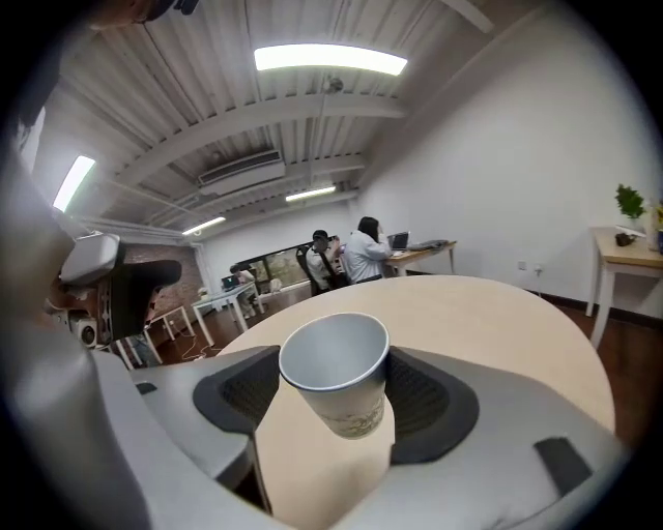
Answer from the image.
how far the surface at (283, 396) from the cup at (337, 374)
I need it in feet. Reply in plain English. Just about 0.8 feet.
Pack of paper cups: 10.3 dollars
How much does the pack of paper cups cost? 10.3 dollars
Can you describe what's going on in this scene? A gripper holds a paper cup over a round, light wooden table in a room with white walls and a beamed ceiling. In the background, a few people are at desks, and a green plant sits on a table to the right. Long bright lights hang overhead.
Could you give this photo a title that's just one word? Grasp
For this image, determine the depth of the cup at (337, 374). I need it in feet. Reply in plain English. It's roughly 0.4 feet from the lens.
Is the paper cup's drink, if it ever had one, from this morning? The photo can't show whether the cup held a drink or when.
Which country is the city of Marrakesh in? Marrakesh is in Morocco.
